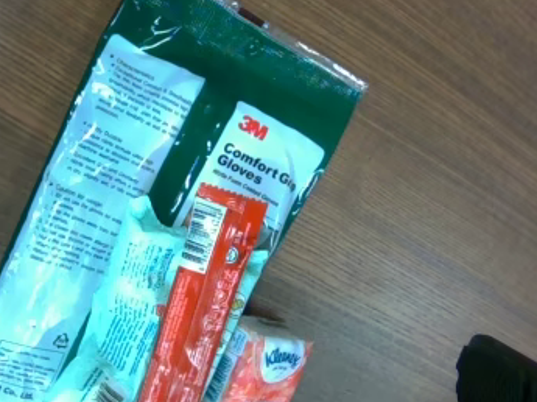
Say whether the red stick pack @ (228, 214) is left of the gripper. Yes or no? no
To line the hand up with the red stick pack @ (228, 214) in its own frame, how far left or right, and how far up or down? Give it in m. right by 0.015, down by 0.039
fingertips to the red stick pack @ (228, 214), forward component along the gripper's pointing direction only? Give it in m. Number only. 0.131
